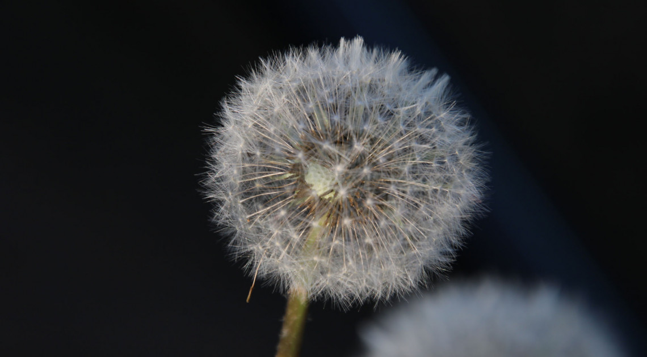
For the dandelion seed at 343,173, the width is 0.042 m.
